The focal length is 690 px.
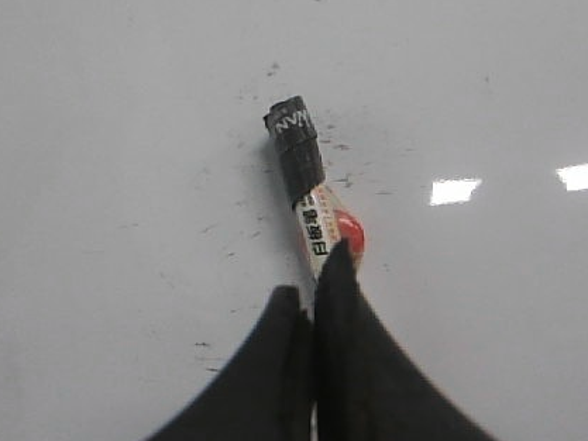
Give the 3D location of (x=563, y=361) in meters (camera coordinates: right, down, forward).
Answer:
(0.121, 0.063, 0.312)

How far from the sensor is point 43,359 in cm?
34.8

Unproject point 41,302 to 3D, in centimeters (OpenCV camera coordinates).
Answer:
(-12.3, 4.0, 34.9)

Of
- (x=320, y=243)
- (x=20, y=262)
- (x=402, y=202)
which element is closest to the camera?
(x=320, y=243)

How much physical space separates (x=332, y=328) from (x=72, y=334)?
0.27 metres

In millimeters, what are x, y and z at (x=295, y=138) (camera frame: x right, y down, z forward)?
(1, -36, 301)

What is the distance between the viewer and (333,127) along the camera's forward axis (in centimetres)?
33.0

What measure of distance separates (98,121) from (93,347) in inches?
4.35

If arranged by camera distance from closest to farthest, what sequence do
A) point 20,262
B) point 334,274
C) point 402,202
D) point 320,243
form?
point 334,274, point 320,243, point 402,202, point 20,262

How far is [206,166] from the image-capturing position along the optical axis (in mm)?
339

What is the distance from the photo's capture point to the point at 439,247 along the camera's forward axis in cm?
32.2

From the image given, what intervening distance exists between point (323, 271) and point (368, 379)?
3.9cm

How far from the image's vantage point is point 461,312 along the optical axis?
1.048 ft

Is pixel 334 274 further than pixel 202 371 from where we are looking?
No

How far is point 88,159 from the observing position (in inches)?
13.69

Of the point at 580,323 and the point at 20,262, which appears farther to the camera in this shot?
the point at 20,262

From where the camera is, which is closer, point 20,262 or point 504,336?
point 504,336

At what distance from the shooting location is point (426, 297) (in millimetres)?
322

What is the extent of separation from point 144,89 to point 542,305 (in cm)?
21.6

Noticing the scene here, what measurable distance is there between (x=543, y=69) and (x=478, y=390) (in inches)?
5.95

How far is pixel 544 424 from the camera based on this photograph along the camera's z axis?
313 mm

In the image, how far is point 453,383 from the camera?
319mm

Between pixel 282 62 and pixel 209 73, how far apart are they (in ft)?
0.12
